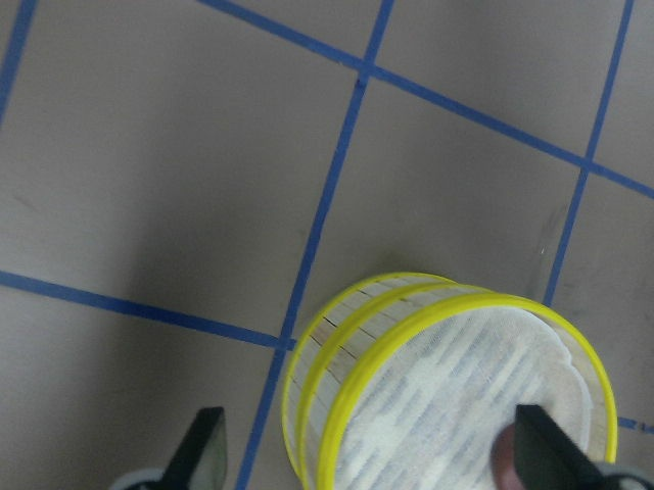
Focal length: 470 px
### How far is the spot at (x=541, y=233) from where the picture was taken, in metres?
0.458 m

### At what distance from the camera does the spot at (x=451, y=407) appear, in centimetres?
34.7 cm

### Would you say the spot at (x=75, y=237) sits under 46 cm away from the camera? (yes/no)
yes

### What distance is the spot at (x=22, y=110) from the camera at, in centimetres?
33.0 cm

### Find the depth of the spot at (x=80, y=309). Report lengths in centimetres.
34.8 cm

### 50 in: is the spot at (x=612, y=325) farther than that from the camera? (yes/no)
no

